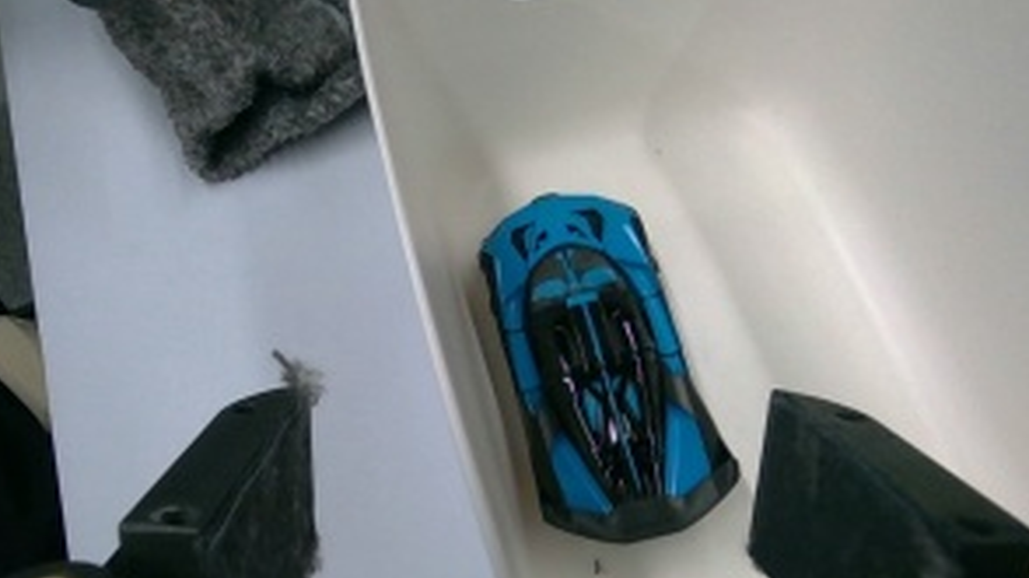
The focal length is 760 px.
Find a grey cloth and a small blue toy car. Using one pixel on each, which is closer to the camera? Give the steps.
Grey cloth: pixel (229, 50), depth ≈ 34.8 cm
Small blue toy car: pixel (607, 366), depth ≈ 27.6 cm
Depths: 27.6 < 34.8
Closer: small blue toy car
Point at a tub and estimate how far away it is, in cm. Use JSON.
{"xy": [943, 225], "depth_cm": 28.6}
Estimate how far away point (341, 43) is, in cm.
36.8
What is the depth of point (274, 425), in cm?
8.7
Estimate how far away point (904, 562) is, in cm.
7.2
